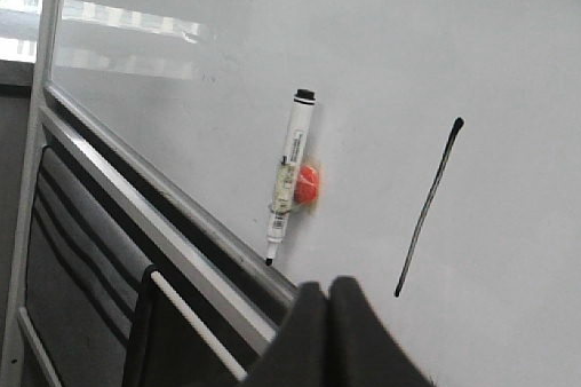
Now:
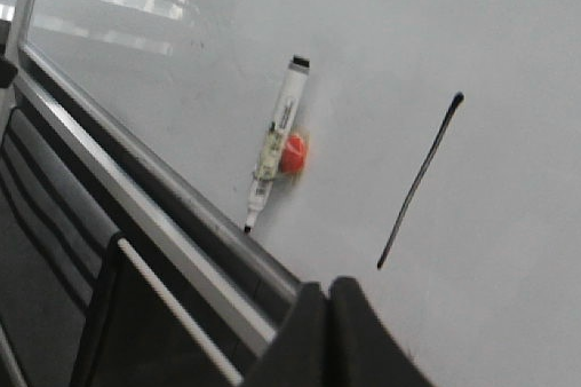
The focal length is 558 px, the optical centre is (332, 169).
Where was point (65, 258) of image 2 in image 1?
[103, 292]
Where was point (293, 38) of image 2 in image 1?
[299, 69]
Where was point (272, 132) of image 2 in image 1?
[284, 165]
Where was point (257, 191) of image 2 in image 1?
[275, 224]
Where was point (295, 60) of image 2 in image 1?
[300, 93]
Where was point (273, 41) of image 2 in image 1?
[280, 74]
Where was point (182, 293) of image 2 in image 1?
[213, 323]
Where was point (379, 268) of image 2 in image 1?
[396, 296]
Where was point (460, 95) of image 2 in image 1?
[460, 120]
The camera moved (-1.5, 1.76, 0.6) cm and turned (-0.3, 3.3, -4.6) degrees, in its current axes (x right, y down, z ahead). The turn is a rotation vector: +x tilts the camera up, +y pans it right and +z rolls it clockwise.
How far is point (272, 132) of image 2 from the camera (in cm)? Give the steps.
Same point in image 1: (284, 165)
Lens distortion: small
Without the rotation = (284, 165) rotated by (0.3, -3.3, 4.6) degrees = (252, 157)
Shift in y = 157 - 132 = 25 px
Pixels from centre = 157 - 169 = -12 px
Depth = (focal length * move down - pixels from centre * move ahead) / shift = (558 * 1.76 - (-12) * 0.6) / 25 = (982.08 - (-7.2)) / 25 = 989.28 / 25 = 39.6 cm
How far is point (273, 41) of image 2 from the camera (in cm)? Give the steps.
Same point in image 1: (280, 74)
Lens distortion: small
Without the rotation = (280, 74) rotated by (0.3, -3.3, 4.6) degrees = (255, 65)
Shift in y = 65 - 41 = 24 px
Pixels from centre = 65 - 169 = -104 px
Depth = (focal length * move down - pixels from centre * move ahead) / shift = (558 * 1.76 - (-104) * 0.6) / 24 = (982.08 - (-62.4)) / 24 = 1044.48 / 24 = 43.5 cm
